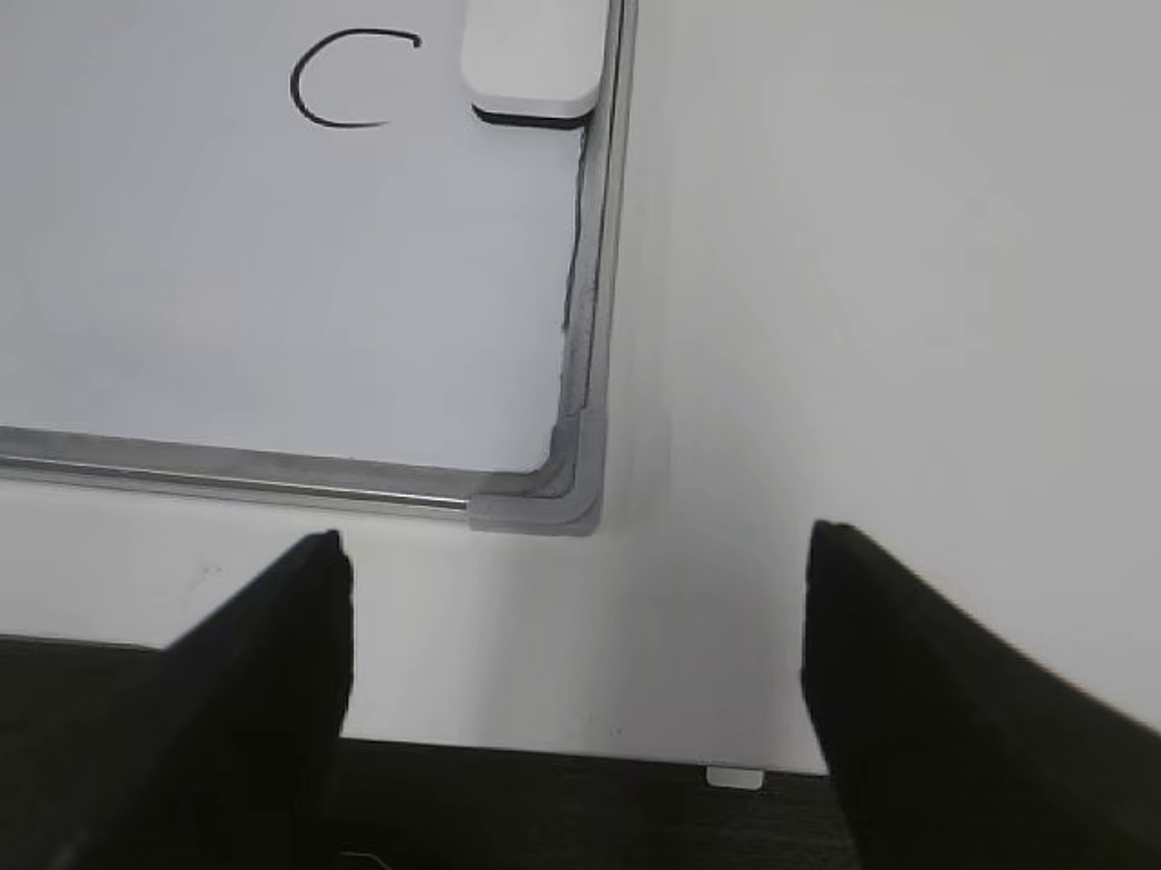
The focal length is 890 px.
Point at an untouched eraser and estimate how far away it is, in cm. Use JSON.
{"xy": [534, 53], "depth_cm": 39.4}
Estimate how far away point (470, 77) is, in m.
0.383
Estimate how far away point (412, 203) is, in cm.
37.8
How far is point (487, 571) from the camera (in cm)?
32.2
